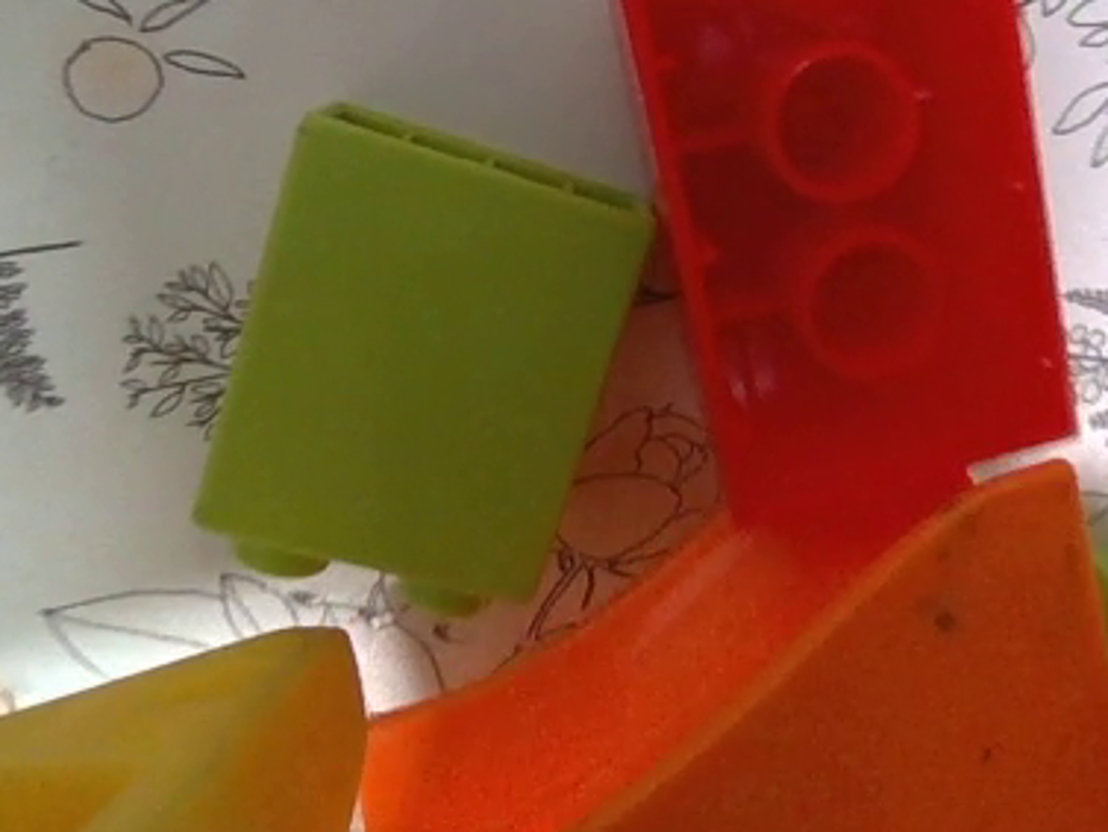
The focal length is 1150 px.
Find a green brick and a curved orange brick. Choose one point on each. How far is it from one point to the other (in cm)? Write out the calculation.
Green brick: at (424, 357), depth ≈ 10.0 cm
Curved orange brick: at (762, 783), depth ≈ 8.4 cm
Difference across the image ≈ 4.2 cm
Depth difference = 10.0 - 8.4 = 1.6 cm
Straight-line distance = √(difference across the image² + depth difference²) = √(4.2² + 1.6²) = 4.5 cm
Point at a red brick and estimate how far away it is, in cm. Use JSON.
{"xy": [850, 239], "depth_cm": 10.0}
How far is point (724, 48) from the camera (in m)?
0.097
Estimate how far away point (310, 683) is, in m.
0.084
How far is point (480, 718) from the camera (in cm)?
11.3
